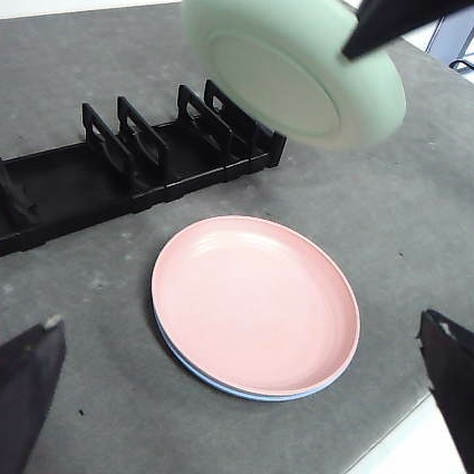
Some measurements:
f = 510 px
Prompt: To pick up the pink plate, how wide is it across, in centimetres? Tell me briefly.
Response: About 20.0 cm.

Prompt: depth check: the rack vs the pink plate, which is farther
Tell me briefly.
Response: Farther: the rack

